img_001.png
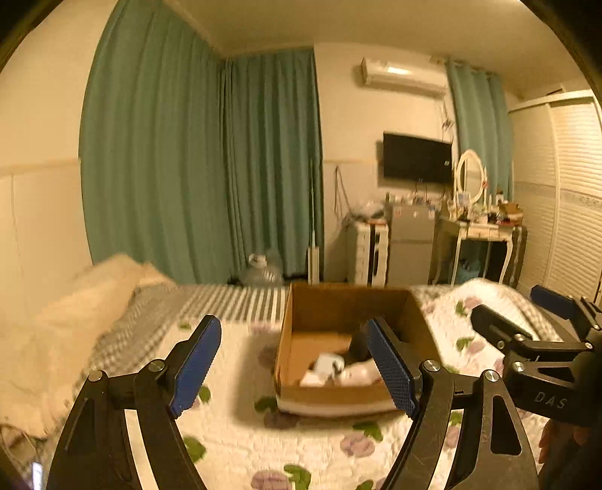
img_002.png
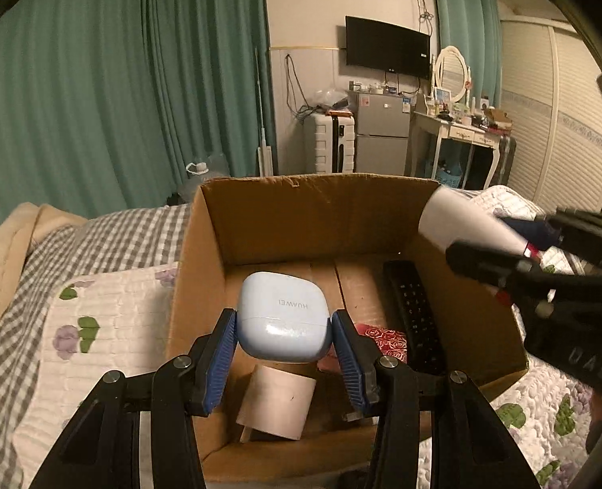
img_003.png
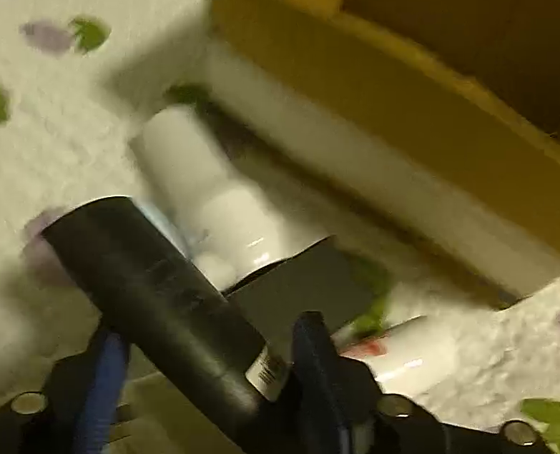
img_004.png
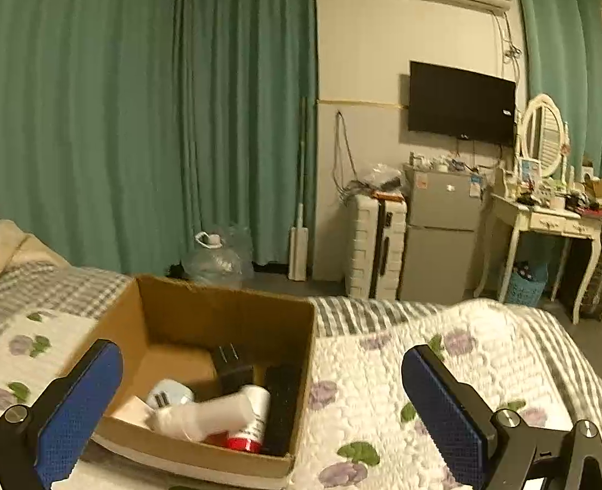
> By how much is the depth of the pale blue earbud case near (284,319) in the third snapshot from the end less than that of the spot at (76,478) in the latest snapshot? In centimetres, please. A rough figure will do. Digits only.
11
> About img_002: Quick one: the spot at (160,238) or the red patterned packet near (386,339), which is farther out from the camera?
spot at (160,238)
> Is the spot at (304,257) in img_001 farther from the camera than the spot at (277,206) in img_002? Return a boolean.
true
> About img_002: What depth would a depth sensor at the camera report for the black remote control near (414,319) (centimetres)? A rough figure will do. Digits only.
21
